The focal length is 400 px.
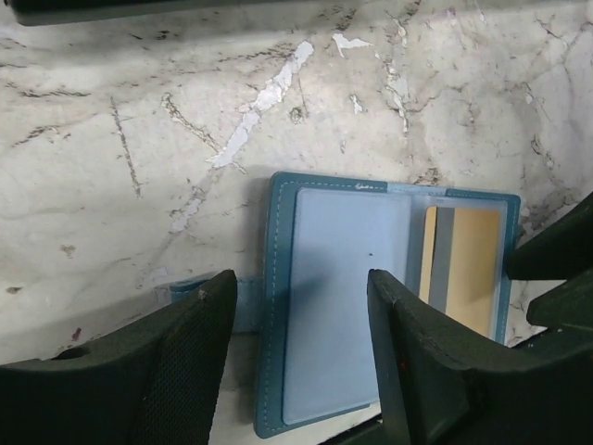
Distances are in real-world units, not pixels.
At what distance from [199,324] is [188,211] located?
0.052 m

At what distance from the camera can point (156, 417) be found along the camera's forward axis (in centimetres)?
7.7

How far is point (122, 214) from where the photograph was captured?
136 mm

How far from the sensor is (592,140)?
0.266 metres

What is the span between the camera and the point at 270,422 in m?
0.159

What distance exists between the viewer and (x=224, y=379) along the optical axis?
6.21 inches

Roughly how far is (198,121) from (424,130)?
10.9 cm

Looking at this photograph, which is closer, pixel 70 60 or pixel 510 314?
pixel 70 60

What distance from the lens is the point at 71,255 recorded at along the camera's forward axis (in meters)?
0.130

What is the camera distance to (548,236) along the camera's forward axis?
202 millimetres

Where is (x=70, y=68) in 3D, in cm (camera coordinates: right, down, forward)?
(-6.8, -4.7, 12.6)

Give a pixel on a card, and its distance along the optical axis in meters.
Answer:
(474, 269), 0.206 meters

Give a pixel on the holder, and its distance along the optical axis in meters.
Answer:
(275,269), 0.155 meters

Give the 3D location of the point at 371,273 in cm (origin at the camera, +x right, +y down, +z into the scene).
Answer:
(2.7, 1.8, 14.1)

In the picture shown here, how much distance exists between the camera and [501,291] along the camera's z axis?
22.0cm

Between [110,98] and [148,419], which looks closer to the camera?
[148,419]

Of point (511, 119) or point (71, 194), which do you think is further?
point (511, 119)

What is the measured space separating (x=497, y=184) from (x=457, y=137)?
0.043 m

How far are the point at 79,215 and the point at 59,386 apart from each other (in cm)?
9.2
